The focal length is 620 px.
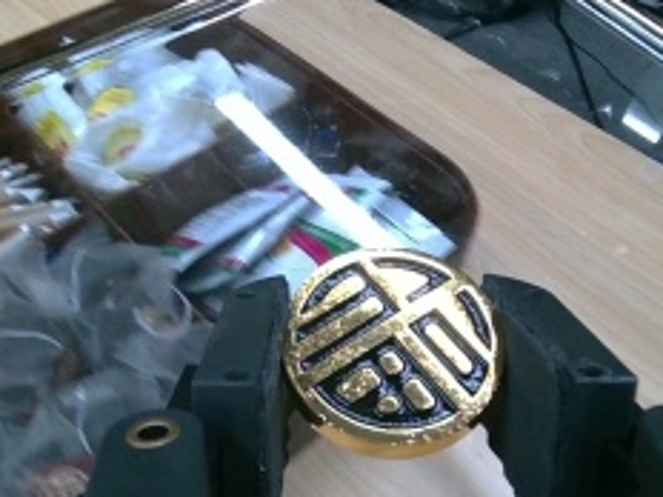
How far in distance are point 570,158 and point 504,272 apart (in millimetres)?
101

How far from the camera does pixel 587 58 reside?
1569mm

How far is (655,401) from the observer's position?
0.899 feet

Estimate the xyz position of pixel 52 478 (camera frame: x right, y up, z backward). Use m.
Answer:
(-0.088, -0.073, -0.192)

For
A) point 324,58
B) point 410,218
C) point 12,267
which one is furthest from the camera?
point 324,58

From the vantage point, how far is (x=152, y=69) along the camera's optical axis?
0.35 m

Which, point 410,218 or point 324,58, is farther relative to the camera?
point 324,58

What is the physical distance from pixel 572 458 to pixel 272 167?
0.781 ft

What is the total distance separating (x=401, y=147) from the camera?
11.55 inches

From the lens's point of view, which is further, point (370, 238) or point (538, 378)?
point (370, 238)

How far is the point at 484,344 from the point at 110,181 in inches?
9.30

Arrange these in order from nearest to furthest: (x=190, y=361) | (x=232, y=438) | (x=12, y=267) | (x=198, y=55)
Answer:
(x=232, y=438), (x=190, y=361), (x=12, y=267), (x=198, y=55)

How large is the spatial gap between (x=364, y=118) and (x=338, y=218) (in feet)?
0.20

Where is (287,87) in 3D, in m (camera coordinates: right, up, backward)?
(-0.023, 0.084, -0.329)

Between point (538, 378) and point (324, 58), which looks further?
point (324, 58)

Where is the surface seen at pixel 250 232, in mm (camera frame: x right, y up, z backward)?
(-35, 6, -266)

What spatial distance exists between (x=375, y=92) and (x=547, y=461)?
36.0 cm

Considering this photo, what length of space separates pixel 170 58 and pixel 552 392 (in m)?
0.33

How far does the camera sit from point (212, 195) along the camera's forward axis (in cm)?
28.1

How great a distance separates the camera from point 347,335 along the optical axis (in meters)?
0.09

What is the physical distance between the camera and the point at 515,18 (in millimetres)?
1678

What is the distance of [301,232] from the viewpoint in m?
0.27

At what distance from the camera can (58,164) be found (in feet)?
0.98
